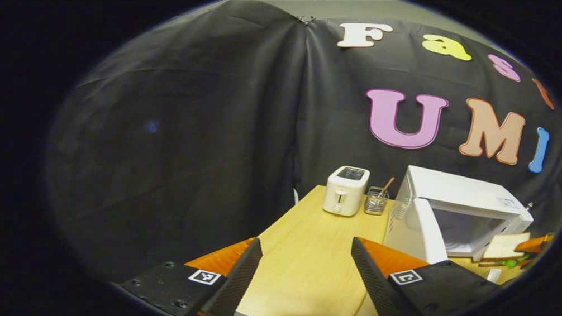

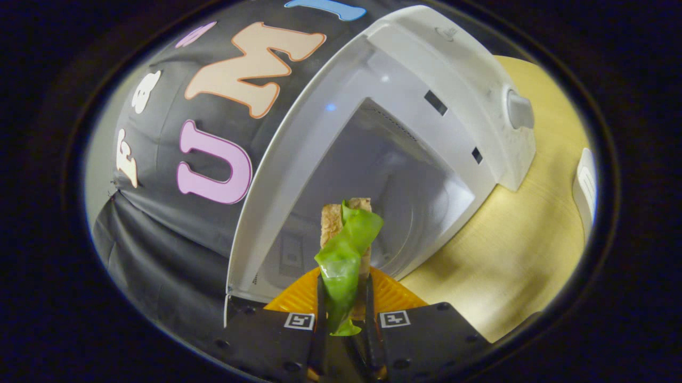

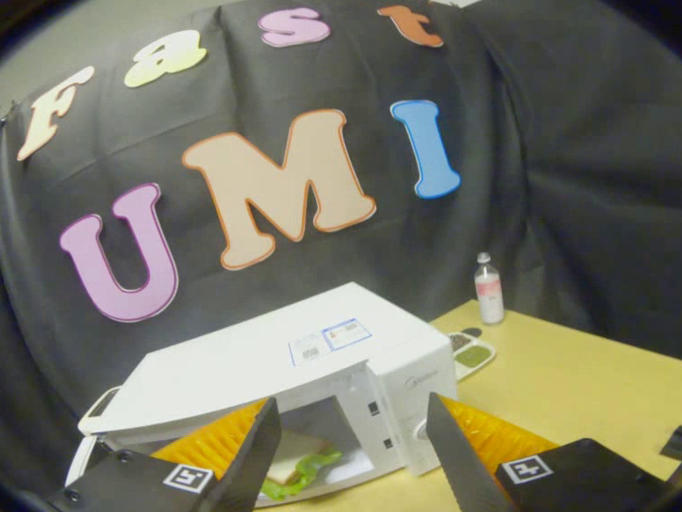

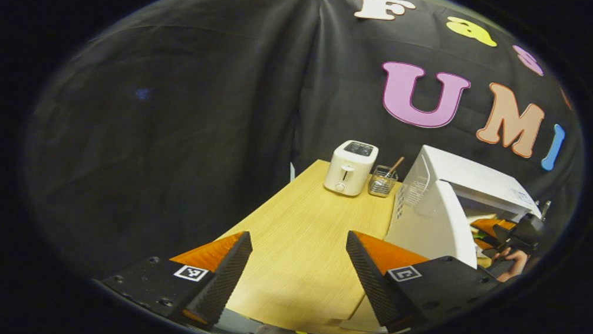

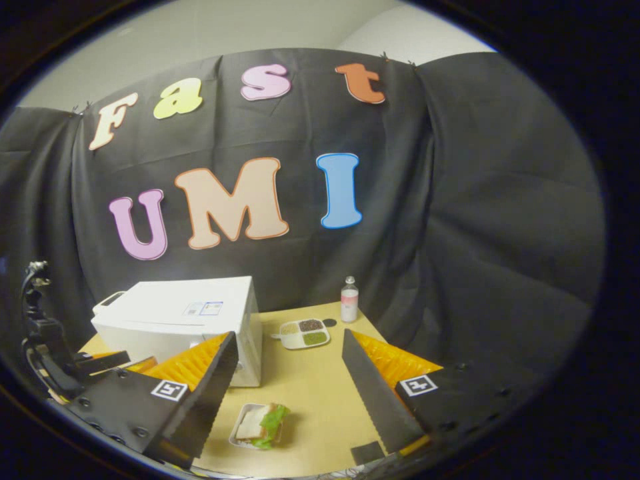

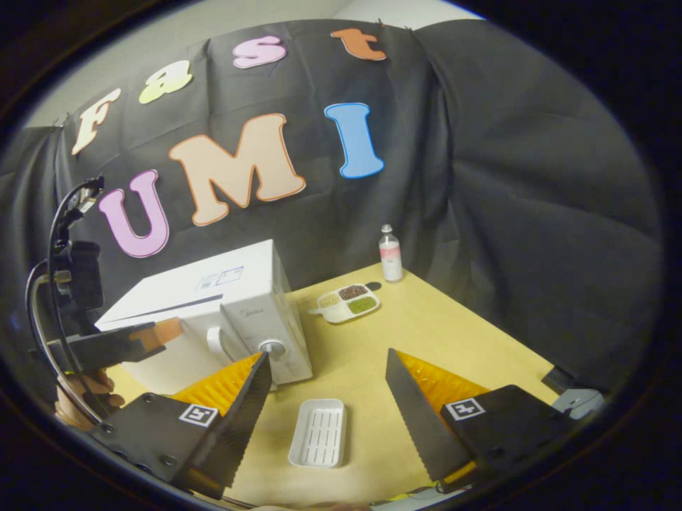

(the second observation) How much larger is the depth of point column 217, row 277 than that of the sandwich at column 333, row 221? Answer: The extra depth of point column 217, row 277 over the sandwich at column 333, row 221 is 0.42 m.
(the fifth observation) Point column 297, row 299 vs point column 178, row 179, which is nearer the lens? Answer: Between point column 297, row 299 and point column 178, row 179, the one closer to the camera is point column 178, row 179.
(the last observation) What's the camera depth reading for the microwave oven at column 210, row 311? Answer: As far as I can tell, the microwave oven at column 210, row 311 is 0.28 m from the camera.
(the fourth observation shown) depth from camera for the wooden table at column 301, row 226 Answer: The camera sees the wooden table at column 301, row 226 at a depth of 0.46 m.
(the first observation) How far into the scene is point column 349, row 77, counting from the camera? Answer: The camera is separated from point column 349, row 77 by 0.68 m.
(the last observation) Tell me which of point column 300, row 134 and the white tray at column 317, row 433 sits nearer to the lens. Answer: When point column 300, row 134 and the white tray at column 317, row 433 are compared by distance to the camera, the closer is the white tray at column 317, row 433.
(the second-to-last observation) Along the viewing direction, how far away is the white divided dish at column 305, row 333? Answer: Along the camera's viewing axis, the white divided dish at column 305, row 333 is 0.65 m out.
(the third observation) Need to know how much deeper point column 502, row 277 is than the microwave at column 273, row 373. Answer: Measured from the camera, point column 502, row 277 sits behind the microwave at column 273, row 373 by 0.55 m.
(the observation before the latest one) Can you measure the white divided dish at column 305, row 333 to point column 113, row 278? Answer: As the crow flies, the white divided dish at column 305, row 333 to point column 113, row 278 is 0.89 m.
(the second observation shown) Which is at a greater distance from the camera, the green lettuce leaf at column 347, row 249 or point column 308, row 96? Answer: Of the green lettuce leaf at column 347, row 249 and point column 308, row 96, the more remote from the camera is the green lettuce leaf at column 347, row 249.
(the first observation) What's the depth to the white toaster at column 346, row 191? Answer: Looking through the camera, the white toaster at column 346, row 191 is about 0.55 m away.
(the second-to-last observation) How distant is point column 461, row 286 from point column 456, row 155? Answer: Taking depth into account, point column 456, row 155 and point column 461, row 286 are 0.60 m apart.
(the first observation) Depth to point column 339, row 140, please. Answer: Point column 339, row 140 lies at roughly 0.76 m from the camera.
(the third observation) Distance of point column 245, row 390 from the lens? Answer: The range from the camera to point column 245, row 390 is 0.25 m.
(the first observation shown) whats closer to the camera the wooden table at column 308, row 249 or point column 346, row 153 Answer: Between the wooden table at column 308, row 249 and point column 346, row 153, the one closer to the camera is the wooden table at column 308, row 249.
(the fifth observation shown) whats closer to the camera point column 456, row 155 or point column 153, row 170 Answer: Comparing how far point column 456, row 155 and point column 153, row 170 are from the camera, the nearer is point column 153, row 170.
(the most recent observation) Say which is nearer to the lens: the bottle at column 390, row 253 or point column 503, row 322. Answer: Comparing the bottle at column 390, row 253 and point column 503, row 322, the smaller distance from the camera belongs to the bottle at column 390, row 253.
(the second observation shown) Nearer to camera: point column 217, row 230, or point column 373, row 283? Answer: For point column 217, row 230 versus point column 373, row 283, closer to the camera is point column 373, row 283.
